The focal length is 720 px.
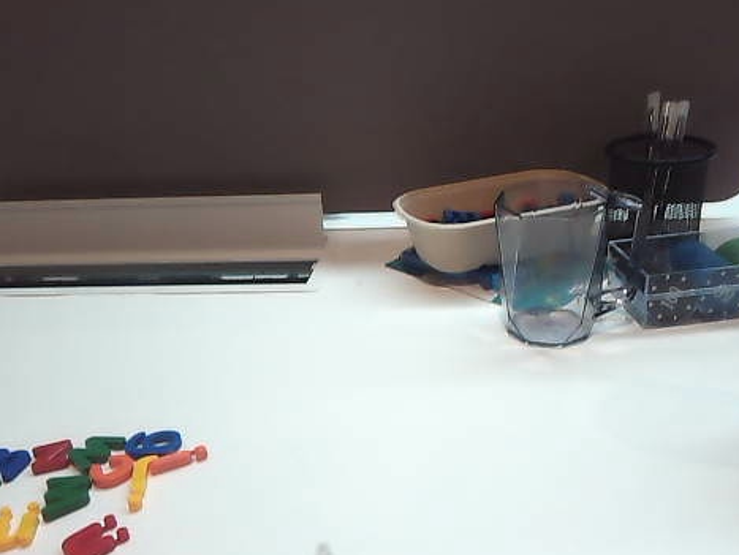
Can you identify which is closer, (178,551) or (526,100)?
(178,551)

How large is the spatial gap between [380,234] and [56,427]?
1.234ft

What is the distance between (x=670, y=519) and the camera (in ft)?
1.132

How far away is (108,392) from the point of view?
0.504 meters

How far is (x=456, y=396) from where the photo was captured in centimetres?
46.2

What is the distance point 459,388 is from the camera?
47.0 centimetres

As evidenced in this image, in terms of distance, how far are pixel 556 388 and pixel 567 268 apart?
8.5 centimetres

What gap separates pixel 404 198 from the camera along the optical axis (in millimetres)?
648

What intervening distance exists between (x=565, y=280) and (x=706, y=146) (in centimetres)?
22.8

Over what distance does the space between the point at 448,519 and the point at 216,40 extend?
507 mm

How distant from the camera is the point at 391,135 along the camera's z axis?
0.705 metres

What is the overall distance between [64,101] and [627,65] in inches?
21.18

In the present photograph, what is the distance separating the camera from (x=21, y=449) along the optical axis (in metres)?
0.442

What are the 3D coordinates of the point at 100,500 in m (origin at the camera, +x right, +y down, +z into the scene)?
(-0.147, 0.122, 0.400)

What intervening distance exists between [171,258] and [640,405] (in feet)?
1.578

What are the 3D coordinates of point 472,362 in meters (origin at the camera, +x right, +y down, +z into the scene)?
(0.072, 0.060, 0.498)

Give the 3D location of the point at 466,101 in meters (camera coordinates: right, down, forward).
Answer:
(0.091, -0.165, 0.681)

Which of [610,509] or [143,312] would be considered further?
[143,312]

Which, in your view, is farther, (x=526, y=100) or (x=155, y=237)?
(x=155, y=237)

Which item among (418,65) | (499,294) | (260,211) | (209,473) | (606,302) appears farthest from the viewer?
(260,211)

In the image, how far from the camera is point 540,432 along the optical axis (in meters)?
0.418

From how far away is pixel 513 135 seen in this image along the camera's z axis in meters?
0.688

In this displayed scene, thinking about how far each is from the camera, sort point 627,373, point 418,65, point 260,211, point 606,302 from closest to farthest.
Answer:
point 627,373, point 606,302, point 418,65, point 260,211
